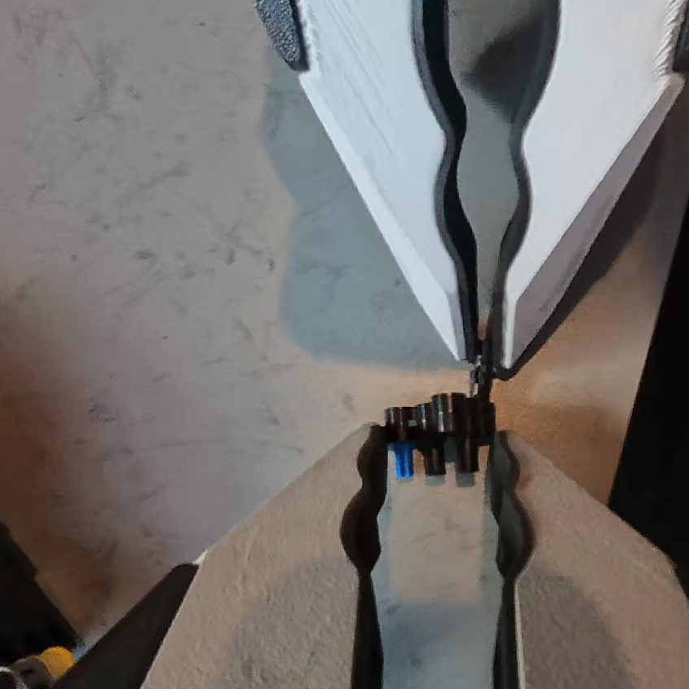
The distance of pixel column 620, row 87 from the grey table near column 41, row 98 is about 13.7 centimeters.
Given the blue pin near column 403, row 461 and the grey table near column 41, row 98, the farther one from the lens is the grey table.
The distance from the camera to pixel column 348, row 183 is 17.1 centimeters.
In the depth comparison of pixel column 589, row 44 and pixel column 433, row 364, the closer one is pixel column 589, row 44.
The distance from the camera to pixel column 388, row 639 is 14.2 centimeters.
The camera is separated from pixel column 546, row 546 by 8.9 centimeters.
